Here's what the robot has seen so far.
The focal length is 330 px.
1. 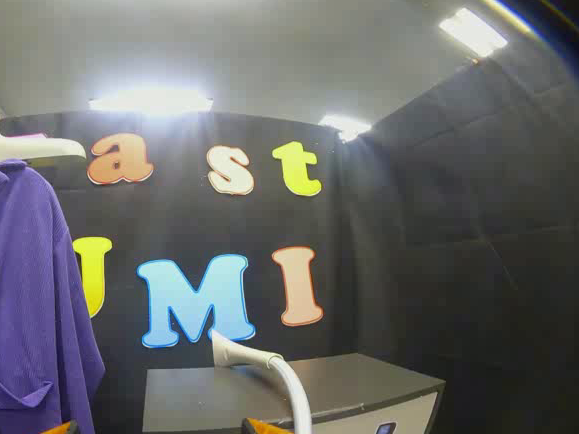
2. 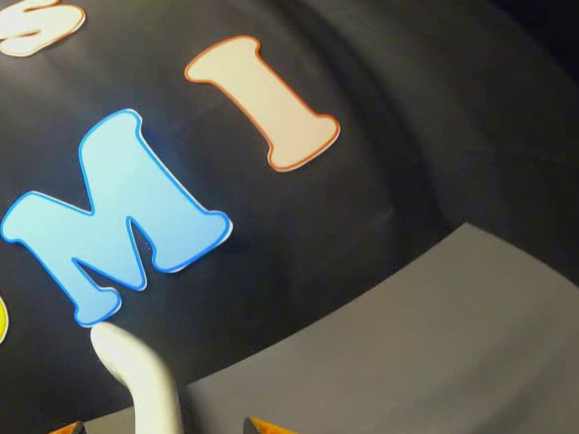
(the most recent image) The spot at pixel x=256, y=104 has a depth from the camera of 0.528 meters.
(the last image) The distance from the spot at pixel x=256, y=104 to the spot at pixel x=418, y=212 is 0.393 meters.
